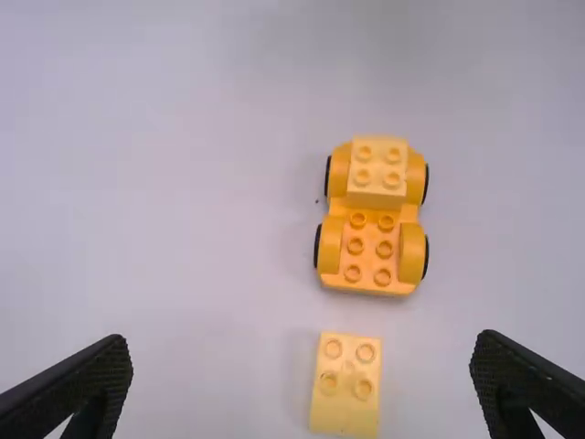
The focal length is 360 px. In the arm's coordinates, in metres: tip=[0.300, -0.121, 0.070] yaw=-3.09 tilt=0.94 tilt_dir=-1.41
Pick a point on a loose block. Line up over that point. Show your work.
Loose block: at (346, 394)
Going straight down, the gripper lands at: (328, 377)
Gap right in the picture ≈ 0.009 m
Gap up in the picture ≈ -0.007 m
Picture right, in the arm's axes = (cos(yaw), sin(yaw)) = (cos(-3.09), sin(-3.09)) = (-0.999, -0.052)
Picture up, in the arm's axes = (-sin(yaw), cos(yaw)) = (0.052, -0.999)
Move = gap right × picture right + gap up × picture up = 0.009 × (-0.999, -0.052) + (-0.007) × (0.052, -0.999) = (-0.009, 0.007) m
New position = tip + move = (0.300, -0.121) + (-0.009, 0.007) = (0.291, -0.114) m
Distance to move = √((-0.009)² + 0.007²) = 0.011 m
Lined up to begin with (within 0.02 m)? 0.011 < 0.02, so yes
